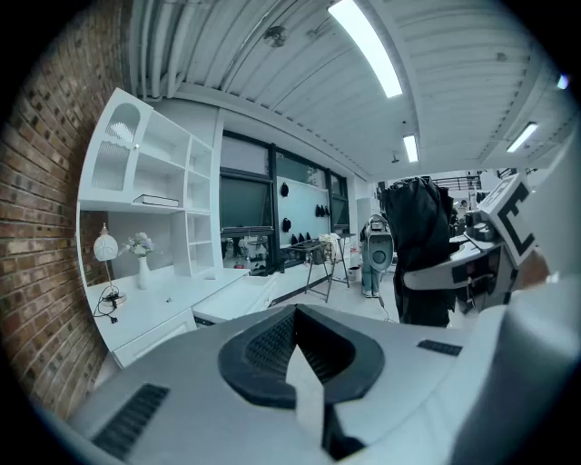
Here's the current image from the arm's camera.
Measured in 3D, the distance from the surface at x=390, y=291 to the surface at x=290, y=157 is 9.8 ft.
Measured in 3D, the distance from the surface at x=348, y=135 to the surface at x=332, y=225 is 6.6 ft.
Measured in 3D, the distance from the surface at x=357, y=219 to the surface at x=336, y=178 is 4.3 ft.
